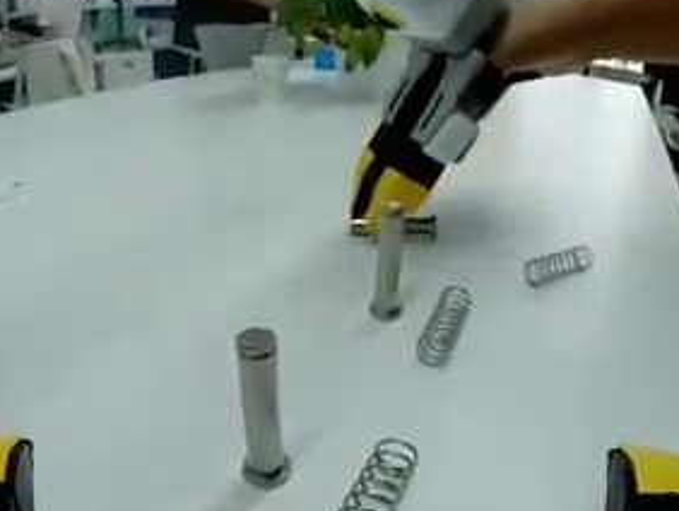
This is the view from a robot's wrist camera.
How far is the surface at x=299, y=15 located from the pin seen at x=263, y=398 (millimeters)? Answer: around 822 millimetres
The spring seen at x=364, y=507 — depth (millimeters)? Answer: around 154 millimetres
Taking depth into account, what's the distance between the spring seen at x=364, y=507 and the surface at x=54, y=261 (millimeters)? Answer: around 263 millimetres
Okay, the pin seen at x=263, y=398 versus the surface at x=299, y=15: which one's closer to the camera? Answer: the pin seen at x=263, y=398
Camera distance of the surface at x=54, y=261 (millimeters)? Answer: around 306 millimetres
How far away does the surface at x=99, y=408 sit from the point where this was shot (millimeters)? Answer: around 188 millimetres
